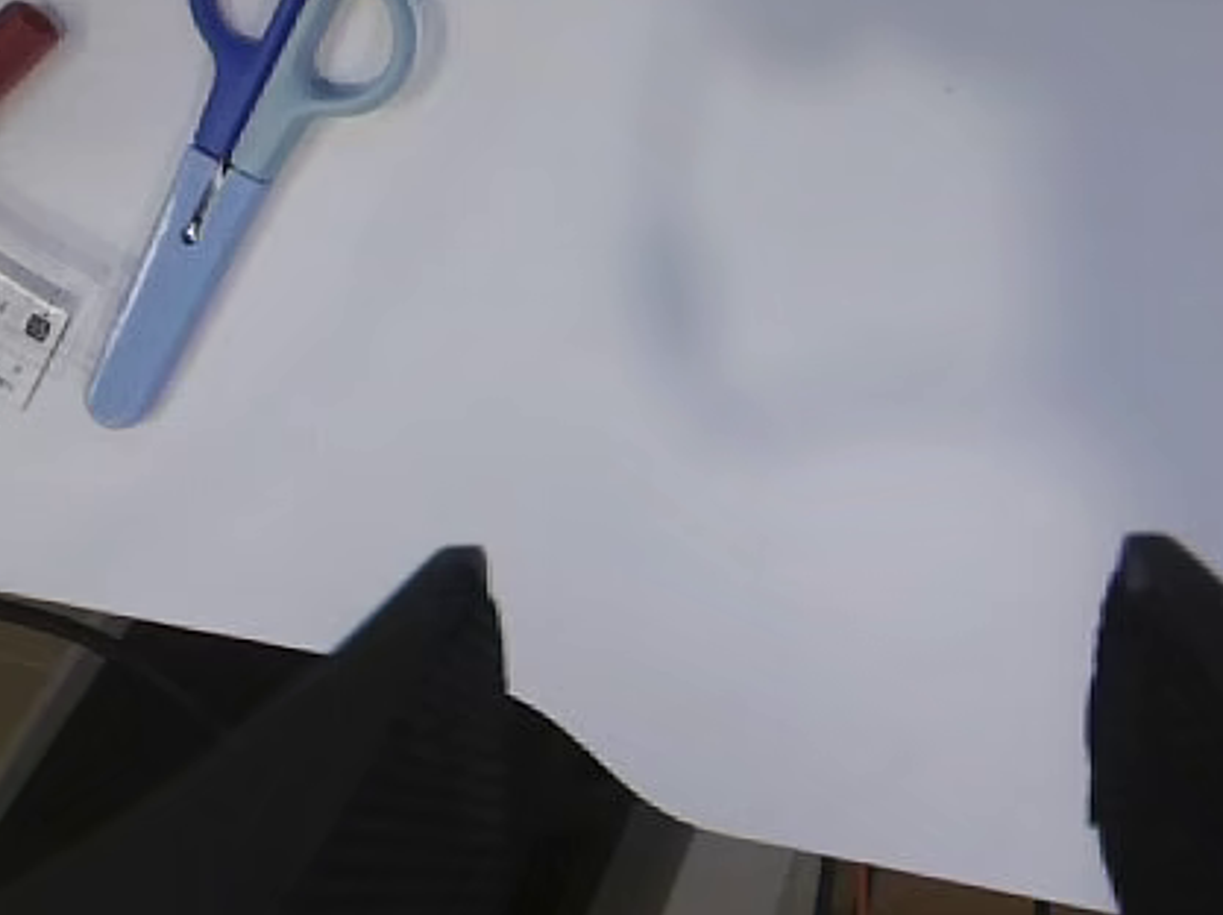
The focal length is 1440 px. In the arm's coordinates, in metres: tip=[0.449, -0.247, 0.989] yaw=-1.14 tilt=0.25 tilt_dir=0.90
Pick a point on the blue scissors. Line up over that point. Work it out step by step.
Blue scissors: pixel (244, 156)
Where the gripper would land: (876, 213)
Error right in the image ~ -0.138 m
Error up in the image ~ 0.012 m
Image right, in the arm's axes = (cos(yaw), sin(yaw)) = (cos(-1.14), sin(-1.14)) = (0.418, -0.909)
Image up, in the arm's axes = (-sin(yaw), cos(yaw)) = (0.909, 0.418)
Move = error right * image right + error up * image up = -0.138 * (0.418, -0.909) + 0.012 * (0.909, 0.418) = (-0.047, 0.130) m
Goal = tip + move = (0.449, -0.247) + (-0.047, 0.130) = (0.402, -0.117) m
Distance to move = sqrt((-0.047)**2 + 0.130**2) = 0.138 m
Lined up before the move (within 0.02 m)? 0.138 >= 0.02, so no
